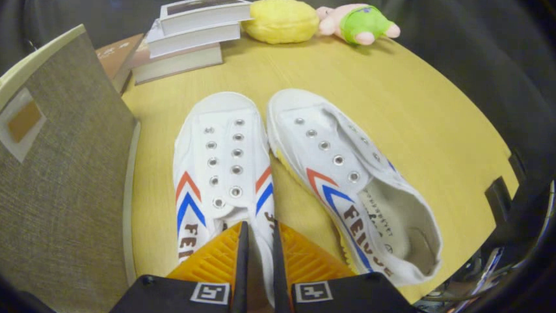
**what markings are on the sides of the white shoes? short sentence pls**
They have red and blue chevron stripes with dark lettering.

**The wooden table at (427, 118): more than 10 centimetres from the lens or not?**
yep

**Which has the larger distance to the camera, the yellow plush toy at (282, 21) or pixel (360, 121)?**
yellow plush toy at (282, 21)

**does pixel (168, 62) sit closer to the lens than pixel (413, 144) does**
nope

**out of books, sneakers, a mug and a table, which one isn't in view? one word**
mug

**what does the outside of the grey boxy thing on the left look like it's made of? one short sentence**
It looks like it's covered in woven fabric.

